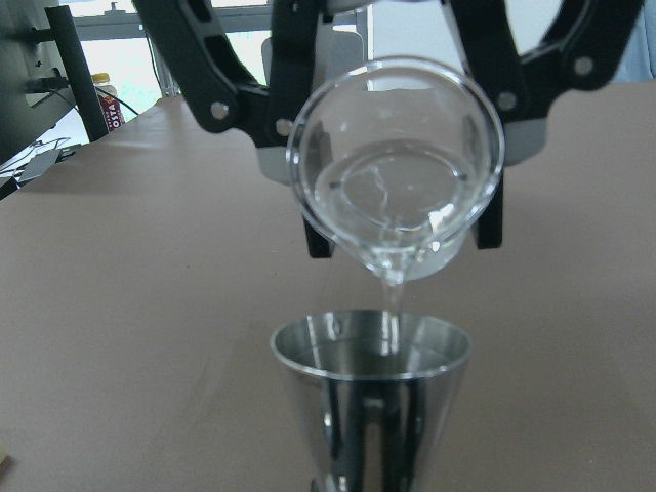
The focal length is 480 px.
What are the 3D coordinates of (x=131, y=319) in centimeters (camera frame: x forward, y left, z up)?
(42.7, 17.6, -6.3)

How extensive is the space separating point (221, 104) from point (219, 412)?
0.836ft

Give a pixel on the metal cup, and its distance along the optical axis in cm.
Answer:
(369,394), 13.1 cm

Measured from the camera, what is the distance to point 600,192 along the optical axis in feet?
1.96

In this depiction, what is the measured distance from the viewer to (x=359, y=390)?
0.13m

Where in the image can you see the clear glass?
[395,196]

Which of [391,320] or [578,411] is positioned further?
[578,411]

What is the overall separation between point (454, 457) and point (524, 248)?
0.27 meters

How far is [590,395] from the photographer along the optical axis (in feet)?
1.07

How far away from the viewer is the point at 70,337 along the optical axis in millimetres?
410

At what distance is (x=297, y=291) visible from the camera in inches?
17.72

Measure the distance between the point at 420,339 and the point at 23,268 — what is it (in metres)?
0.50

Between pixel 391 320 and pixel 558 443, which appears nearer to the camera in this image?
pixel 391 320

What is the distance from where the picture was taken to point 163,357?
382 mm

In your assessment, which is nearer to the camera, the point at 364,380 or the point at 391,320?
the point at 364,380

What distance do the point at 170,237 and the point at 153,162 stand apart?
28.6 cm

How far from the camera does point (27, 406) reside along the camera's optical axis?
0.34 metres

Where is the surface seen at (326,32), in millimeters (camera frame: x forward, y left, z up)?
(133, 1, 60)

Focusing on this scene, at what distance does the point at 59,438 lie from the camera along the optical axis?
1.048 feet
